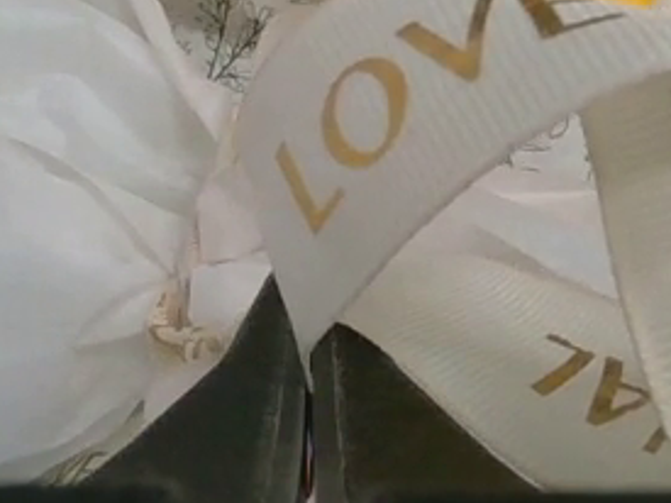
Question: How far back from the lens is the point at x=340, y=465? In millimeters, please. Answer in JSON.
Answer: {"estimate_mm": 84}

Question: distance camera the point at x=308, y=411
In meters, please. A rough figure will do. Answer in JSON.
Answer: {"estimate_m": 0.10}

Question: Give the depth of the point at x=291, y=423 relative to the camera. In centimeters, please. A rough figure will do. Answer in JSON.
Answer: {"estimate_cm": 9}

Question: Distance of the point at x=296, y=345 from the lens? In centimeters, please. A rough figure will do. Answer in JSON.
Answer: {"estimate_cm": 12}

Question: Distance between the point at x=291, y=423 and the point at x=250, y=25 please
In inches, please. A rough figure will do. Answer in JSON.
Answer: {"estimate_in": 7}

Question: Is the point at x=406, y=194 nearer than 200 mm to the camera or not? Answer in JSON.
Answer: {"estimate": true}

